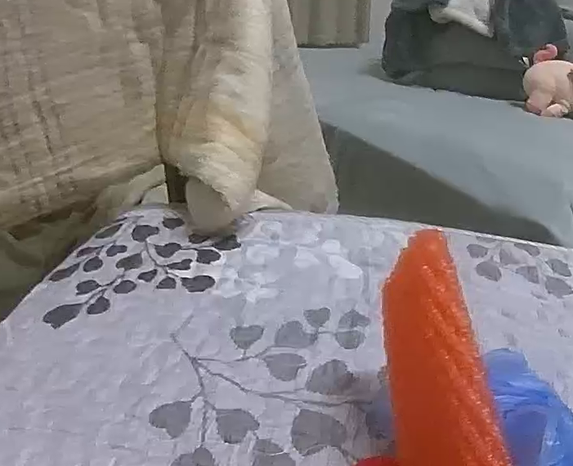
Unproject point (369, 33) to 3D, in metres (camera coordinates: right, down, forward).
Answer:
(0.407, -1.134, 2.650)

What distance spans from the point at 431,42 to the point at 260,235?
1.18 m

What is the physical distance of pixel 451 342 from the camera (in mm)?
164

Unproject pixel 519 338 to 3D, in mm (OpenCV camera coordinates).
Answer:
(144, 63, 282)

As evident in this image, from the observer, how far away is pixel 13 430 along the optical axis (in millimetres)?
235

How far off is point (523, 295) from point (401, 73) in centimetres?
124.2

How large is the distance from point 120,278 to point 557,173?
607mm

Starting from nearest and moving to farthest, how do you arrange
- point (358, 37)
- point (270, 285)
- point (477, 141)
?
point (270, 285) → point (477, 141) → point (358, 37)

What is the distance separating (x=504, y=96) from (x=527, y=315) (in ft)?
3.85

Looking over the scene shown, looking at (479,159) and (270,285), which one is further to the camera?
(479,159)

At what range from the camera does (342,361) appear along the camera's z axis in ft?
0.90

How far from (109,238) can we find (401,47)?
1.22m

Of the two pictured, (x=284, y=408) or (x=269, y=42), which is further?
(x=269, y=42)

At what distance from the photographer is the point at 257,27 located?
408 mm

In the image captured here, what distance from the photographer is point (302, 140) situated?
576mm

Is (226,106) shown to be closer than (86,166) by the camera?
Yes

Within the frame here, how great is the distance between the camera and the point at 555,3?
3.865 ft

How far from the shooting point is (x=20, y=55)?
0.37 metres

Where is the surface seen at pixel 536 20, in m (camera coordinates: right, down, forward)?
(0.633, -0.621, 1.174)

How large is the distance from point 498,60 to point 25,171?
4.029 ft

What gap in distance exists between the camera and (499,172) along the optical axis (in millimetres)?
685

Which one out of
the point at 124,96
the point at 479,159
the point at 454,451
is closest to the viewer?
the point at 454,451

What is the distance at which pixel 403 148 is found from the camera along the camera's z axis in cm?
83.8
